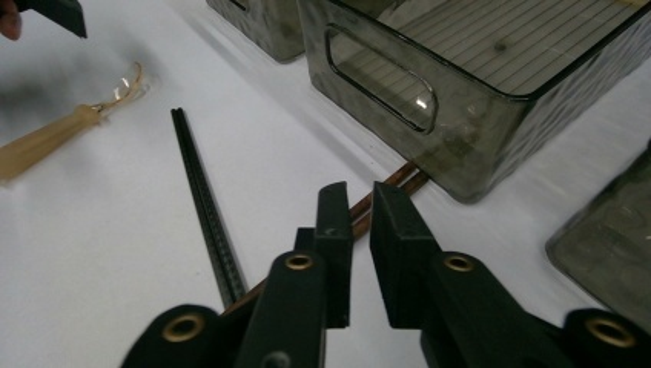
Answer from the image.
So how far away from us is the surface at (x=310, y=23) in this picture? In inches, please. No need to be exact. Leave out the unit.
8
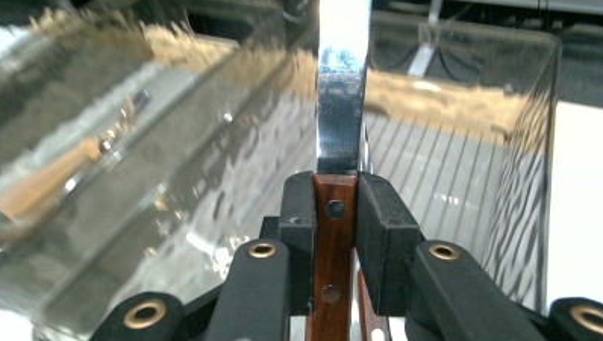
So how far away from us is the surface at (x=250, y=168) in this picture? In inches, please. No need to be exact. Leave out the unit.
9
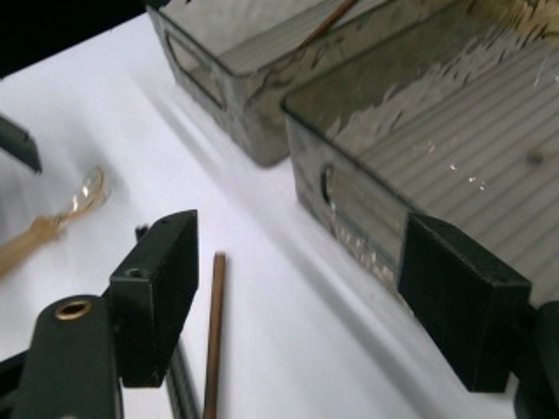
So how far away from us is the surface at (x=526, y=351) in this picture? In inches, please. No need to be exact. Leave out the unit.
3
